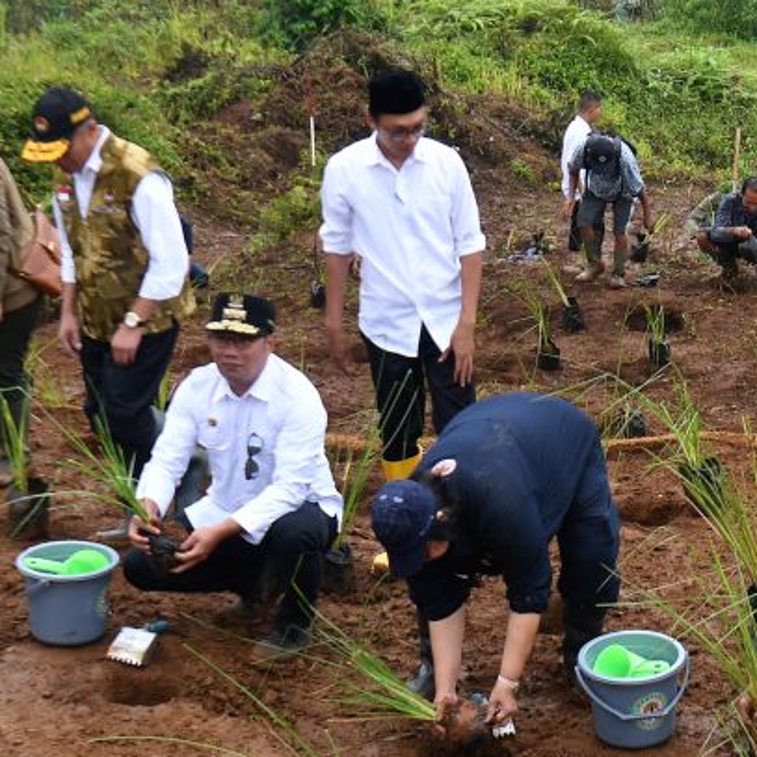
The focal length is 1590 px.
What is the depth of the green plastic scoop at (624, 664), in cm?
466.4
